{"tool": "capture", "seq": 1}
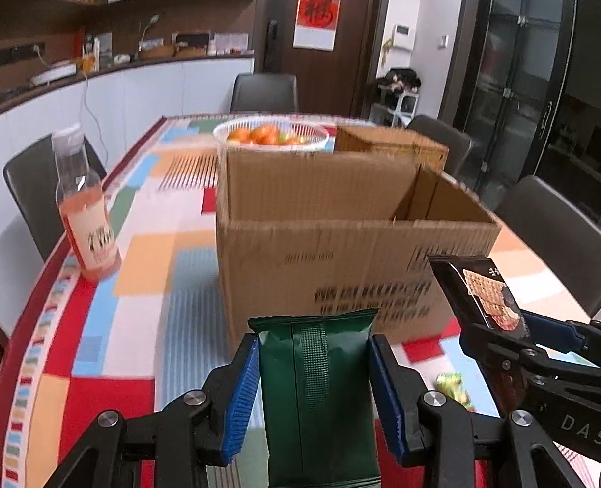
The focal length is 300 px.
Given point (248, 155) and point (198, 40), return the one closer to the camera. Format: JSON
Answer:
{"answer": "point (248, 155)"}
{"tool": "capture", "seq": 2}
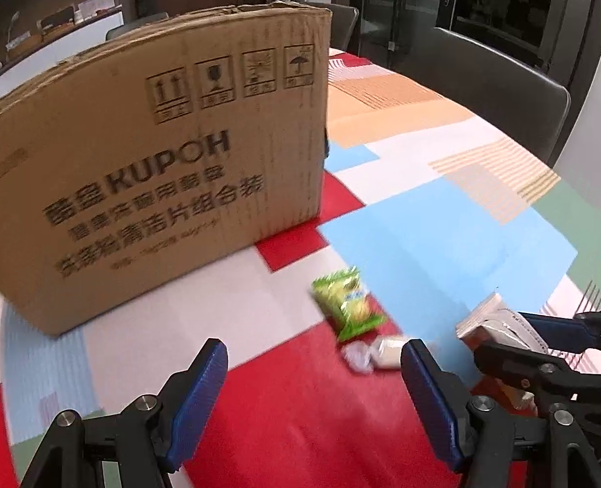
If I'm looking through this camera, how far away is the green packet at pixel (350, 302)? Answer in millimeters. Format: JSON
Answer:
{"answer_mm": 168}
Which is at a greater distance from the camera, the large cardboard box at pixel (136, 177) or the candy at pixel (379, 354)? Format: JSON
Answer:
{"answer": "candy"}
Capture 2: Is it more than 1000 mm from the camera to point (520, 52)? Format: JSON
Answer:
{"answer": true}
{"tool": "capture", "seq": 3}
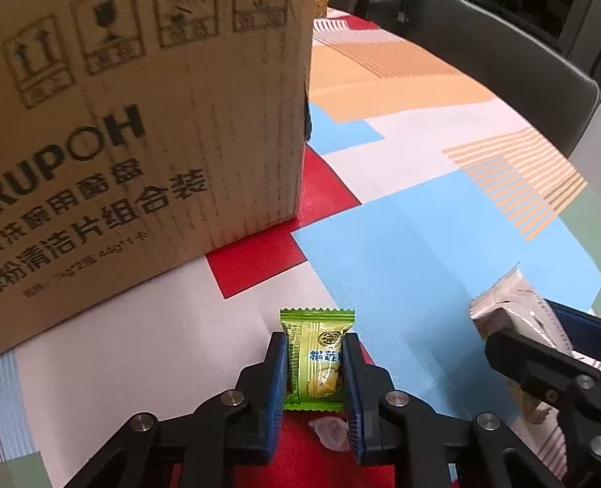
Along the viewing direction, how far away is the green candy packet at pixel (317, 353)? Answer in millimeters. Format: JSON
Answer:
{"answer_mm": 115}
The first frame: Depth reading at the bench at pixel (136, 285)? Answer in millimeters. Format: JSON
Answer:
{"answer_mm": 331}
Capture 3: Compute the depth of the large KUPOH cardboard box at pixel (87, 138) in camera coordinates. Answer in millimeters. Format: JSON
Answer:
{"answer_mm": 72}
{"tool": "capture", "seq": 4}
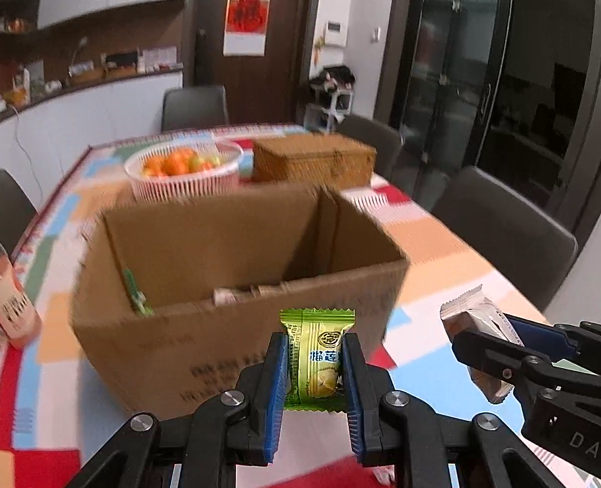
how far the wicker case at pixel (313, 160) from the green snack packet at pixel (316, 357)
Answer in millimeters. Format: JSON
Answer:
{"answer_mm": 519}
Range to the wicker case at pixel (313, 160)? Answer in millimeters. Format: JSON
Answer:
{"answer_mm": 586}
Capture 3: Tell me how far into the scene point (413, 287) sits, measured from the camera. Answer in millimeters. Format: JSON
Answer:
{"answer_mm": 151}
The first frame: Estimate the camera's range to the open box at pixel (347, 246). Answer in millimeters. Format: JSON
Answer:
{"answer_mm": 198}
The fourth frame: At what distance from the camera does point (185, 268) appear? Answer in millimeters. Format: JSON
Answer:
{"answer_mm": 300}
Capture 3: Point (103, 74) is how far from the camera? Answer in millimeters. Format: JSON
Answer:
{"answer_mm": 60}
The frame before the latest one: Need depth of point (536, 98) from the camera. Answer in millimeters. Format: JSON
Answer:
{"answer_mm": 336}
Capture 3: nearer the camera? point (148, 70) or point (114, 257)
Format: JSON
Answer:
{"answer": "point (148, 70)"}
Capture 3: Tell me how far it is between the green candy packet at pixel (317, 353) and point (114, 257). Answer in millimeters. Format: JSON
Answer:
{"answer_mm": 97}
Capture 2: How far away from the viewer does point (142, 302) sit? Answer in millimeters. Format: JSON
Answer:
{"answer_mm": 184}
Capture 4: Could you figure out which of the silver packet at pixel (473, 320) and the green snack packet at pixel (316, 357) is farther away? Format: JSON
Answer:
{"answer": "silver packet"}
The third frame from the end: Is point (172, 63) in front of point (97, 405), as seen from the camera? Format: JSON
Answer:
{"answer": true}
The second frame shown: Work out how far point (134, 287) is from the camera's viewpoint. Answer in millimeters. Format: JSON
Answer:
{"answer_mm": 175}
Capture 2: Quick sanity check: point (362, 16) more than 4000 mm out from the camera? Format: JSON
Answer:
{"answer": false}
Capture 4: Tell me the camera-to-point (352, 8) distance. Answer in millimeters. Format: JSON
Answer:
{"answer_mm": 1847}
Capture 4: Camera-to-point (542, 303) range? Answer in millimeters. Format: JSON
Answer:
{"answer_mm": 455}
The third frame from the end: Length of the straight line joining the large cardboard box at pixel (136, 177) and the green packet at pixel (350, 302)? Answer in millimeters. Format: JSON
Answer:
{"answer_mm": 133}
